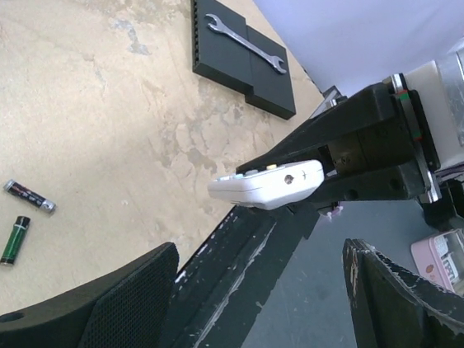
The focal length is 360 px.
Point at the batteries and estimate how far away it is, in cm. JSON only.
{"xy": [30, 197], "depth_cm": 32.1}
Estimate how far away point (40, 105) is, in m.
0.36
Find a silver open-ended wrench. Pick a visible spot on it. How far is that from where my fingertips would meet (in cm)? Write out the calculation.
Where the fingertips would meet: pixel (264, 244), depth: about 14.8 cm
Silver open-ended wrench: pixel (245, 43), depth: about 60.8 cm
Ahead = object depth - fingertip depth = 60.8 - 14.8 = 46.0 cm
Right of the fingertips: about -5.9 cm
Down from the fingertips: about -27.0 cm
Distance = sqrt(ahead^2 + right^2 + down^2) = sqrt(46.0^2 + (-5.9)^2 + (-27.0)^2) = 53.7 cm
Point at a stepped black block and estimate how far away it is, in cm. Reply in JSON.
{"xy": [269, 96], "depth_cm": 60.9}
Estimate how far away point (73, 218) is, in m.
0.35
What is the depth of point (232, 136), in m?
0.55
